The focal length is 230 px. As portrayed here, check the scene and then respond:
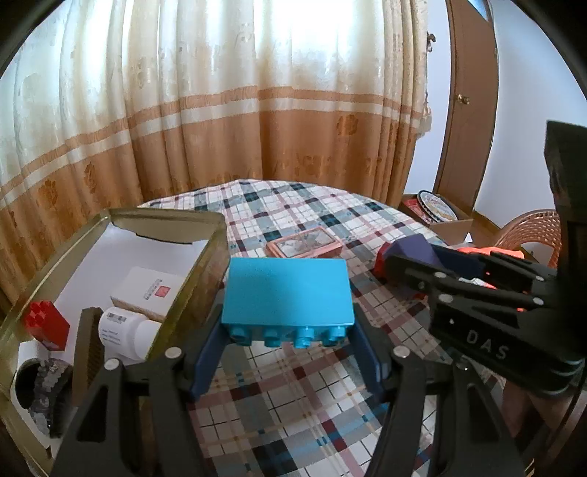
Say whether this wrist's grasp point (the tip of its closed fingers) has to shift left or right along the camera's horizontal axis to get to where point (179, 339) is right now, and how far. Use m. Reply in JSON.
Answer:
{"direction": "left", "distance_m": 0.069}

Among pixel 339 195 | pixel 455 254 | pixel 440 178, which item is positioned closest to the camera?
pixel 455 254

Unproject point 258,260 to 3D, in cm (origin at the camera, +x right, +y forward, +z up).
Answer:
(-1.5, 11.6, -0.5)

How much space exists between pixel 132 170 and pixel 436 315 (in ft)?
1.966

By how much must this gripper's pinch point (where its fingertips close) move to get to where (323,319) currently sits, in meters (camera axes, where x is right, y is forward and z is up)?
(0.017, -0.031, 0.003)

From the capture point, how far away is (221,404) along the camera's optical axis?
121mm

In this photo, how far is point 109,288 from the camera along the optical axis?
0.179 metres

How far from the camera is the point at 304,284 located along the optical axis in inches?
4.28

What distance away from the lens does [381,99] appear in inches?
20.84

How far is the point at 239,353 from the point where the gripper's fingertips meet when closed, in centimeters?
6.0

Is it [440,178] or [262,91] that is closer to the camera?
[262,91]

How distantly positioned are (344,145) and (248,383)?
0.757 m

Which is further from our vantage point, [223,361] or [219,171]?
[219,171]

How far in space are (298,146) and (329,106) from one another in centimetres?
15.7

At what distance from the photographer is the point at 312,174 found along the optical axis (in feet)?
2.278

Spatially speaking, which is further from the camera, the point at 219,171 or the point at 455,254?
the point at 219,171

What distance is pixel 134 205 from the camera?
47.2 cm

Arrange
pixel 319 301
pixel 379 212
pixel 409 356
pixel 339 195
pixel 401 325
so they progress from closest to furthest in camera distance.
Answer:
pixel 409 356 → pixel 319 301 → pixel 401 325 → pixel 379 212 → pixel 339 195

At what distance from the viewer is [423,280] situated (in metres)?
0.107

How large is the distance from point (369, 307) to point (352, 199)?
198 mm

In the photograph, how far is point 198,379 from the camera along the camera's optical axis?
0.220ft

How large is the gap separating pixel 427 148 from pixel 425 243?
113.2 centimetres

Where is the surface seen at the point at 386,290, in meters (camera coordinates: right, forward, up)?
(0.097, 0.201, -0.039)

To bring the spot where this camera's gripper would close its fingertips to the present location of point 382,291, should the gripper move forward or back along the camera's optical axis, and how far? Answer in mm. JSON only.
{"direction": "forward", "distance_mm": 70}

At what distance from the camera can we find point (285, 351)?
0.156 metres

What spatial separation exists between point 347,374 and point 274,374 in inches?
2.08

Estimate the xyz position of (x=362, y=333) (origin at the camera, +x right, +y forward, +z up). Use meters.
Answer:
(0.032, 0.088, -0.036)
